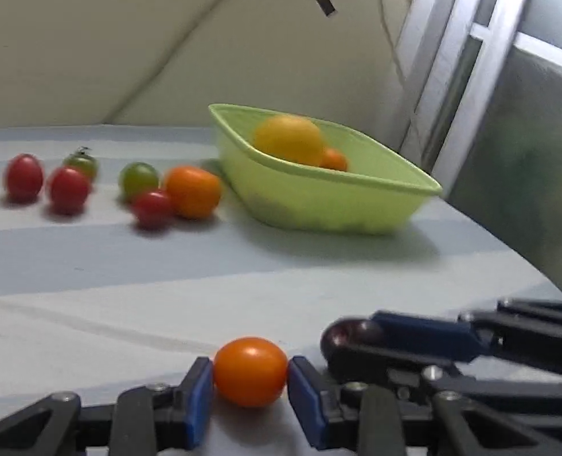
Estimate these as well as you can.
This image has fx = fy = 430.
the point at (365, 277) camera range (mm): 283
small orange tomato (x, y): (249, 372)
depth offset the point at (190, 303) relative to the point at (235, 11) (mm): -274
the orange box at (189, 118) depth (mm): not in view
